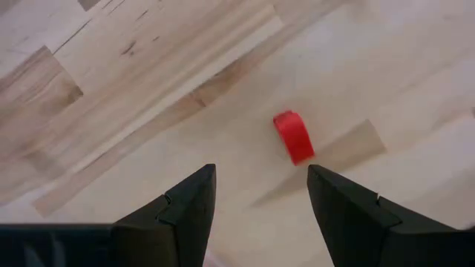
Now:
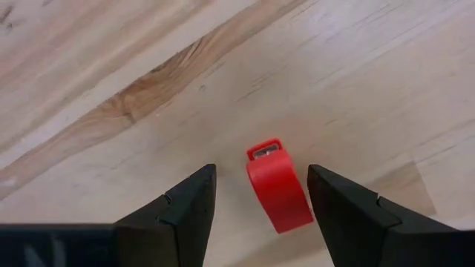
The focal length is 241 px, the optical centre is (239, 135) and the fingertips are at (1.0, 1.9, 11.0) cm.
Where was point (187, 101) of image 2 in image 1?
[237, 90]
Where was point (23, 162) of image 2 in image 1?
[131, 137]
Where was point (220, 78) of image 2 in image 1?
[257, 75]
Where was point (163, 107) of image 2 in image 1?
[222, 95]
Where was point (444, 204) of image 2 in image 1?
[392, 142]
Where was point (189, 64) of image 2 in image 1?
[238, 69]
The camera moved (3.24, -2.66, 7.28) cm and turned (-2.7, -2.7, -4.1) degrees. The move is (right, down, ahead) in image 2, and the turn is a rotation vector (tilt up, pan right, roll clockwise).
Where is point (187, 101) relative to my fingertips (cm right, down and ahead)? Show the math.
In image 1: (237, 90)
Lens distortion: small
Corrected for the turn = (237, 90) rotated by (2.7, 2.7, 4.1) degrees = (252, 78)
Disparity in x = 252 − 187 = 65 px
Pixels from centre = 252 − 239 = 13 px
Depth = (focal length × move right − pixels from centre × move ahead) / disparity = (241 × 3.24 − 13 × 7.28) / 65 = (780.84 − 94.64) / 65 = 686.2 / 65 = 10.6 cm
Right of the camera = (x − centre x) × depth / focal length = (187 − 239) × 10.6 / 241 = -2.3 cm
Down from the camera = (y − centre y) × depth / focal length = (101 − 135) × 10.6 / 241 = -1.5 cm
Offset = (right, down, depth) − fingertips = (-2.3, -1.5, 10.6) − (1.0, 1.9, 11.0) = (-3.3, -3.4, -0.4) cm
Is that point where the fingertips would close? no
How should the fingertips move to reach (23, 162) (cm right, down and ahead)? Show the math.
In image 1: (131, 137)
Lens distortion: small
Corrected for the turn = (131, 137) rotated by (2.7, 2.7, 4.1) degrees = (145, 119)
Disparity in x = 145 − 23 = 122 px
Pixels from centre = 145 − 239 = -94 px
Depth = (focal length × move right − pixels from centre × move ahead) / disparity = (241 × 3.24 − (-94) × 7.28) / 122 = (780.84 − (-684.32)) / 122 = 1465.16 / 122 = 12.0 cm
Right of the camera ≈ -10.9 cm
Down from the camera ≈ 1.3 cm
Offset = (right, down, depth) − fingertips = (-10.9, 1.3, 12.0) − (1.0, 1.9, 11.0) = (-11.9, -0.6, 1.0) cm
Is that point where the fingertips would close? no
